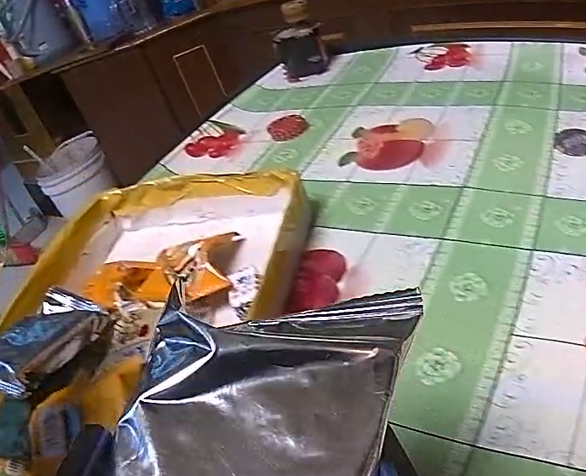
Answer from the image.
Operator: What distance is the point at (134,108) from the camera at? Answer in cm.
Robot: 158.9 centimeters.
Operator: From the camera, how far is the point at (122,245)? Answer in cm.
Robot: 42.4 centimeters.
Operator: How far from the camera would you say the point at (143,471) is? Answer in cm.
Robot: 9.4 centimeters.
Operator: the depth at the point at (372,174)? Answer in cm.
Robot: 40.9 centimeters.
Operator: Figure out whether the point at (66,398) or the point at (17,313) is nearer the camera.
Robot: The point at (66,398).
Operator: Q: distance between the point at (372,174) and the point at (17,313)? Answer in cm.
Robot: 28.6 centimeters.
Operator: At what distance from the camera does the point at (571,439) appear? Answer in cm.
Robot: 19.8 centimeters.
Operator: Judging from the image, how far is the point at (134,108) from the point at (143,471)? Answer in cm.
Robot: 163.5 centimeters.
